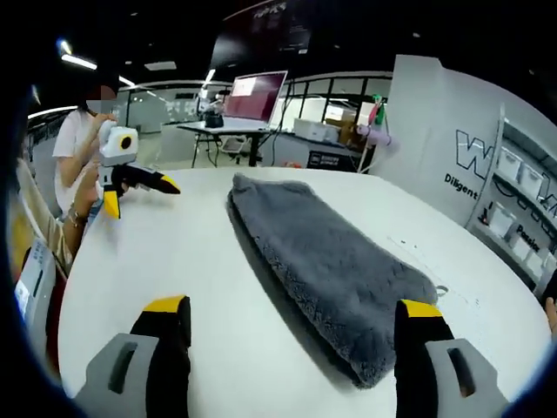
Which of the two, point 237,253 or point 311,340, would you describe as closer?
point 311,340

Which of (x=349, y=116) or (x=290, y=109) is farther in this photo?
(x=290, y=109)

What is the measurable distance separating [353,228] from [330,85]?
4.790 metres

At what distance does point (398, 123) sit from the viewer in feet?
6.475

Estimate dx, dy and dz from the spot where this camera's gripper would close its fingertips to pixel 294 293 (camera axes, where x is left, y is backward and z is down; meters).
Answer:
(0.006, -0.032, 0.015)

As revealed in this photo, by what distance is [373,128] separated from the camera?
1920 millimetres

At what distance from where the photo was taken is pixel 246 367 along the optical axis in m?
0.110

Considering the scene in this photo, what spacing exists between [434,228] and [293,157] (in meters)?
2.057

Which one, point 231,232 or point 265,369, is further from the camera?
point 231,232

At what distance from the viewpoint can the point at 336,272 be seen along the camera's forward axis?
7.46 inches

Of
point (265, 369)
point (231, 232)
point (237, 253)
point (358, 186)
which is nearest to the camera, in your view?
point (265, 369)

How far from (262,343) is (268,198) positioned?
22.5 centimetres

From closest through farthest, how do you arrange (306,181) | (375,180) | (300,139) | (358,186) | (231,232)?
1. (231,232)
2. (306,181)
3. (358,186)
4. (375,180)
5. (300,139)

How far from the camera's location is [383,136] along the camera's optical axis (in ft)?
6.176

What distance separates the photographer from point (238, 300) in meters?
0.171

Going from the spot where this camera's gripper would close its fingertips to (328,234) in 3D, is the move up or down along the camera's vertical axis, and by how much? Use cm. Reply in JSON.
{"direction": "up", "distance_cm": 3.1}

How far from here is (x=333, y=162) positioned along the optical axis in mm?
2323

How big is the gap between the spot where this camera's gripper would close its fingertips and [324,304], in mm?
30

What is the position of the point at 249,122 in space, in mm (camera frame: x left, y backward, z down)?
(151, -634, -367)

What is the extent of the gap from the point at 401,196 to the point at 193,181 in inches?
31.79

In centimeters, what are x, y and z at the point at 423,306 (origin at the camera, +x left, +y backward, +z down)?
(-7.7, -7.5, 5.1)

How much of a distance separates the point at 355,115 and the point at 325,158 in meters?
1.971

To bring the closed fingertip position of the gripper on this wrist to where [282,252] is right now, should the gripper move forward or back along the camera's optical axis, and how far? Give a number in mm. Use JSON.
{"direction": "forward", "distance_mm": 66}

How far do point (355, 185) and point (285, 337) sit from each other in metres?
0.617

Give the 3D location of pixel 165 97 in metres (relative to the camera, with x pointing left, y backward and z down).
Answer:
(4.255, -4.297, -4.132)

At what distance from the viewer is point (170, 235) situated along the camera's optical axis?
23.1 centimetres

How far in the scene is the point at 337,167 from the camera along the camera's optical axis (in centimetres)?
239.8
